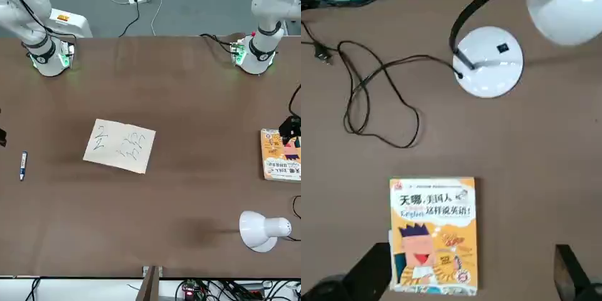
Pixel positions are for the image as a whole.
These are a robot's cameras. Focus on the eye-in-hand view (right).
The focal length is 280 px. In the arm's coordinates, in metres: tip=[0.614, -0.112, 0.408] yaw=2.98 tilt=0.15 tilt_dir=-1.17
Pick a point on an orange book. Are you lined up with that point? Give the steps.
Orange book: at (432, 234)
Going straight down, the gripper lands at: (504, 181)
Gap right in the image ≈ -0.146 m
Gap up in the image ≈ -0.105 m
Image right, in the arm's axes = (cos(yaw), sin(yaw)) = (cos(2.98), sin(2.98)) = (-0.987, 0.161)
Image up, in the arm's axes = (-sin(yaw), cos(yaw)) = (-0.161, -0.987)
Move = gap right × image right + gap up × image up = -0.146 × (-0.987, 0.161) + (-0.105) × (-0.161, -0.987) = (0.161, 0.080) m
New position = tip + move = (0.614, -0.112) + (0.161, 0.080) = (0.775, -0.032) m
Distance to move = √(0.161² + 0.080²) = 0.180 m
Lined up (within 0.02 m)? 0.180 ≥ 0.02, so no
